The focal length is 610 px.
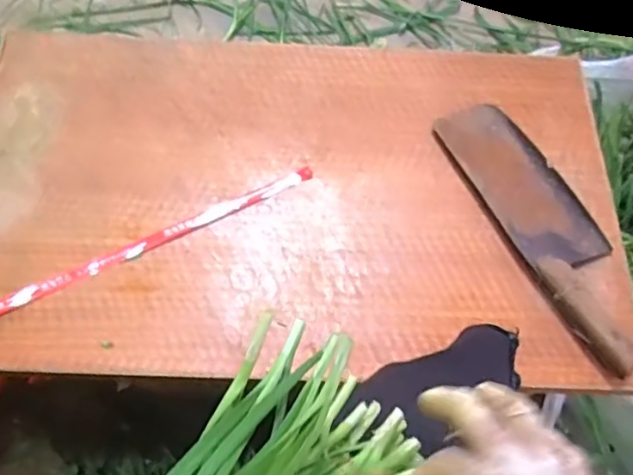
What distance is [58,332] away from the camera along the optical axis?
0.500m

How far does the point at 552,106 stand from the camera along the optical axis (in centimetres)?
63.6

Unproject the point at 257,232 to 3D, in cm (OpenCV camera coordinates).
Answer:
(-5.3, -0.4, 55.0)

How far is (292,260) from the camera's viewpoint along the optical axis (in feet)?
1.770

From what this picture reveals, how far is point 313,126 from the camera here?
1.994 ft

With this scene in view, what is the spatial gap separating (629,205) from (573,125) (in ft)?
0.846

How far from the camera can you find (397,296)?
0.540m

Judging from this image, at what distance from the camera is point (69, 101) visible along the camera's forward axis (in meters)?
0.585

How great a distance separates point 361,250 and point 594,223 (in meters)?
0.221

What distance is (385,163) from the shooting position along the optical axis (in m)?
0.595

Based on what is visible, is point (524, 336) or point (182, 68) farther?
point (182, 68)

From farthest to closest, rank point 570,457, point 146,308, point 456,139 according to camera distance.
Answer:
point 456,139, point 146,308, point 570,457

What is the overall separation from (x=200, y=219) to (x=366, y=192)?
0.514 ft

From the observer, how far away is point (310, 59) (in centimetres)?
64.5

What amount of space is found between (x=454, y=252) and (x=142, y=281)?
0.280 meters

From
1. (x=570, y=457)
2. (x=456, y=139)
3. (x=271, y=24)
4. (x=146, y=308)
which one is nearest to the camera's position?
(x=570, y=457)

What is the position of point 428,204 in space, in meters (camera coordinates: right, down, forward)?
(0.105, -0.031, 0.578)

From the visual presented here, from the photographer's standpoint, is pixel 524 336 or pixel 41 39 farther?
pixel 41 39

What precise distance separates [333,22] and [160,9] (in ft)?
0.978

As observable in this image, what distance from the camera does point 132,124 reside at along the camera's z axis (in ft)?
1.891

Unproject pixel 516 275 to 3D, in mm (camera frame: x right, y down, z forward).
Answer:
(178, 34, 551)

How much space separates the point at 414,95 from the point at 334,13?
20.32 inches

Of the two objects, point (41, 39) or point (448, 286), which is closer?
point (448, 286)
